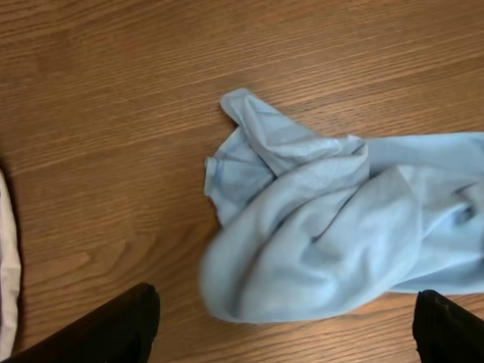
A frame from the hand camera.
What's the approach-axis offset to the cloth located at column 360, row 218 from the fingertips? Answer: 0.175 m
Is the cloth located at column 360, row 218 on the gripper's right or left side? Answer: right
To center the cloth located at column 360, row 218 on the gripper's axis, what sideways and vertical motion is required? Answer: 0.062 m right; 0.081 m down
